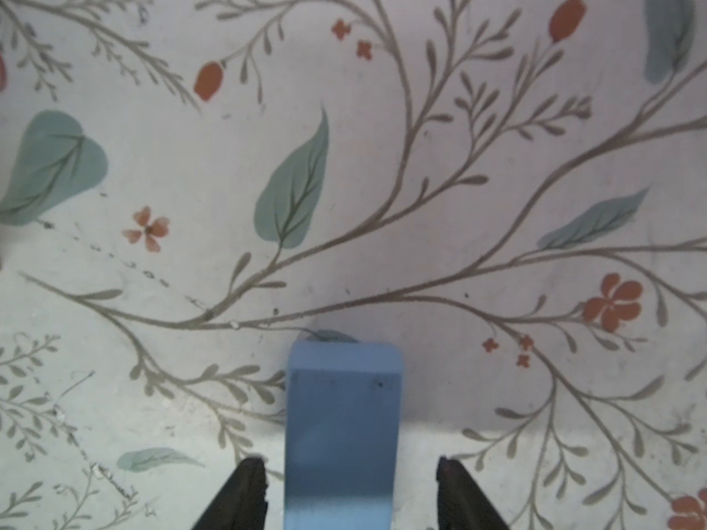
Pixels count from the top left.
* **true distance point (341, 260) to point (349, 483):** 0.050 metres
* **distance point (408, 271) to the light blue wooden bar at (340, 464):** 0.047 metres
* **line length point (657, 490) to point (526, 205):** 0.096 metres
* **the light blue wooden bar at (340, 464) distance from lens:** 0.084 metres
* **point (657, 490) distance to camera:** 0.116 metres
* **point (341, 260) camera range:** 0.098 metres
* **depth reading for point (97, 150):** 0.091 metres
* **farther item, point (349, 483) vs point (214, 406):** point (214, 406)
